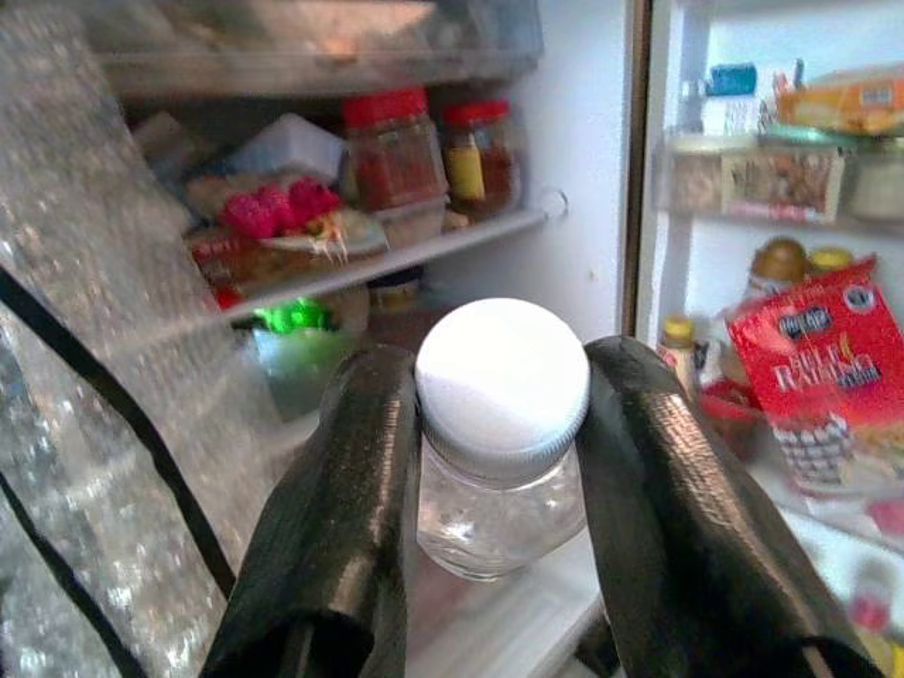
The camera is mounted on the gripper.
Input: Rotate the picture 270 degrees clockwise. Does the red cap near (362, 112) end up below or above the white cap near (500, 370)?
Output: below
Input: If depth keying removed only the more distant of the white cap near (500, 370) and the red cap near (362, 112), would the red cap near (362, 112) disappear from the picture?
Output: yes
Input: With scissors working up from the picture's bottom, which of the red cap near (362, 112) or the white cap near (500, 370) do they reach first?
Output: the white cap
Input: Suppose a radar at the camera lens pinged once. Would the echo off the white cap near (500, 370) arrive after the echo off the red cap near (362, 112)?
Output: no
